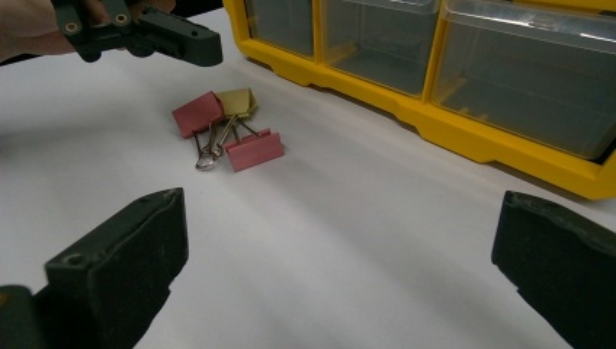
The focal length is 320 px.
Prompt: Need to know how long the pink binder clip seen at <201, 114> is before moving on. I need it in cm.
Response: 4.4

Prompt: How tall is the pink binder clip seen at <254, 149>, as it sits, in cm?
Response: 1.9

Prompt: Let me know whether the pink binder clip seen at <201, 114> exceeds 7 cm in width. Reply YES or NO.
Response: NO

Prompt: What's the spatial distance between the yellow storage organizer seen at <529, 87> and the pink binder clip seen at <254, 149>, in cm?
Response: 19.0

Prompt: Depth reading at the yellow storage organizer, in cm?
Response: 19.8

